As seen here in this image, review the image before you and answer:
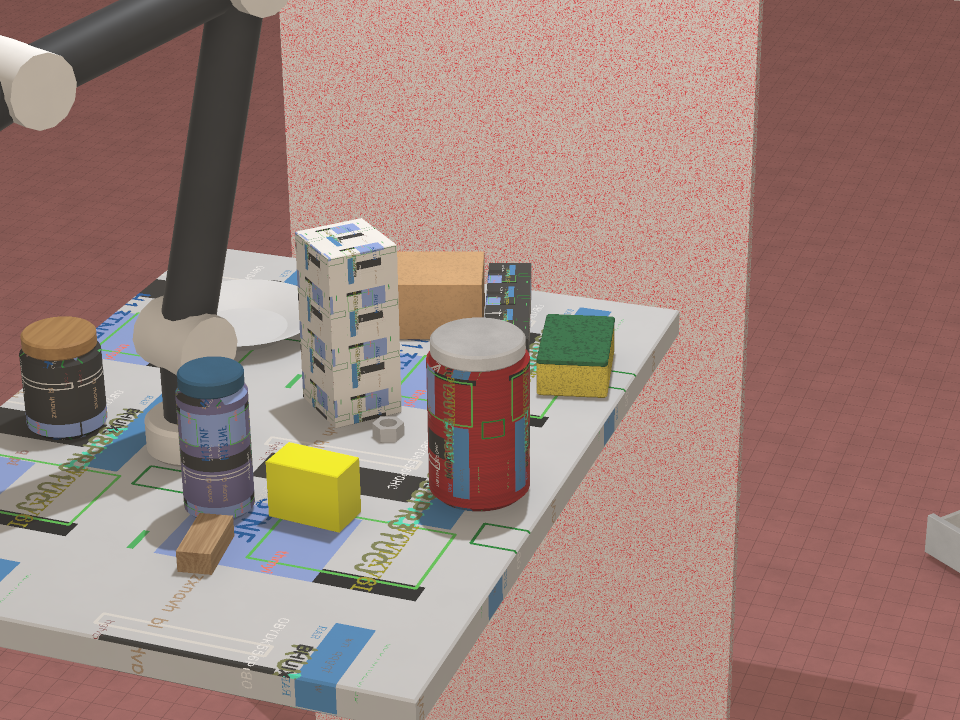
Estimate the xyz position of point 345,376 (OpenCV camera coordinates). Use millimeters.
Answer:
(-125, 15, 2038)

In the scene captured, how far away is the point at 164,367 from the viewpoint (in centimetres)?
196.8

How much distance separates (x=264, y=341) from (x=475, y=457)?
41.3 centimetres

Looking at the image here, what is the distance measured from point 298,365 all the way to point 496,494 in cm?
35.7

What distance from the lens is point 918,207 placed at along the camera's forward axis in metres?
4.926

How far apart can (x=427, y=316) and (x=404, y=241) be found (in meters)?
0.473

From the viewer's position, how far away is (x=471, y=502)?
6.240ft

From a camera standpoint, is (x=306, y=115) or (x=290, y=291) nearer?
(x=290, y=291)

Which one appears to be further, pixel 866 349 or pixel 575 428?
pixel 866 349

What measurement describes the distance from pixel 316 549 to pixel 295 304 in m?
0.480

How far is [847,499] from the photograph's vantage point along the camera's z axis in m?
3.733

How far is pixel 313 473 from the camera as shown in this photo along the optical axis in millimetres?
1866

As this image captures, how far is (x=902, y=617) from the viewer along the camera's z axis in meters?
3.398

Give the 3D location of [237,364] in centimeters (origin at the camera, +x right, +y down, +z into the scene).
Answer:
(-20.6, 0.4, 187.2)

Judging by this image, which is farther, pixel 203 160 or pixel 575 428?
pixel 575 428

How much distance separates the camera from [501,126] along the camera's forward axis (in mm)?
2569

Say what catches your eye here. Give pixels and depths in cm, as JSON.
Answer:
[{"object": "sponge", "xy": [575, 355], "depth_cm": 210.1}, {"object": "jar", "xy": [214, 437], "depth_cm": 185.7}]

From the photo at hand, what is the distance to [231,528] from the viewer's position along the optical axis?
6.129 ft
